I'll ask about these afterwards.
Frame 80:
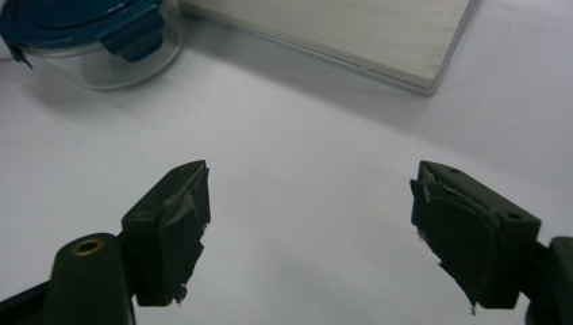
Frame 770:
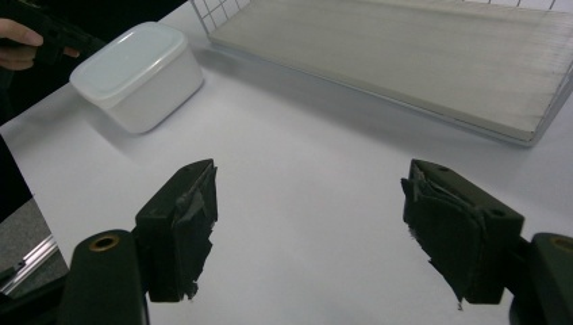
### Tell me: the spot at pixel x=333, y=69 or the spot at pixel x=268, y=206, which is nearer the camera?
The spot at pixel x=268, y=206 is closest.

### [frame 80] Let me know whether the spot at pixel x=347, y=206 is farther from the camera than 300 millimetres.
no

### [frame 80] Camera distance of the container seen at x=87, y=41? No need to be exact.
Its depth is about 213 millimetres.

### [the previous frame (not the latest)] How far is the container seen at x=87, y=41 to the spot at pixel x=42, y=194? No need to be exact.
About 121 millimetres, straight-line.

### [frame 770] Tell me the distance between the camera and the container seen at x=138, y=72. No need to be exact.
The depth is 302 millimetres.

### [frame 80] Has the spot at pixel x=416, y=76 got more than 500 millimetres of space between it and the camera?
no

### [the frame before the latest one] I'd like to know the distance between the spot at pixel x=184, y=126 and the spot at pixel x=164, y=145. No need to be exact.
It comes to 23 millimetres.

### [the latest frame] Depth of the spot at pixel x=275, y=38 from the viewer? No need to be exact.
Around 364 millimetres.

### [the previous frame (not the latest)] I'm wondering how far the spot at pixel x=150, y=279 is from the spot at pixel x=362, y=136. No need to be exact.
Best guess: 185 millimetres.

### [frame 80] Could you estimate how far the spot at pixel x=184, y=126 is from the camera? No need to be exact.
246 millimetres.

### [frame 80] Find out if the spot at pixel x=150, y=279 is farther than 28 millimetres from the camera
yes

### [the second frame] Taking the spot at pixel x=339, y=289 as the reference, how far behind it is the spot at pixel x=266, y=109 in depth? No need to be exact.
That's about 120 millimetres.

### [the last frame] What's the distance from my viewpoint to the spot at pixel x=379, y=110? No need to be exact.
That's 272 millimetres.

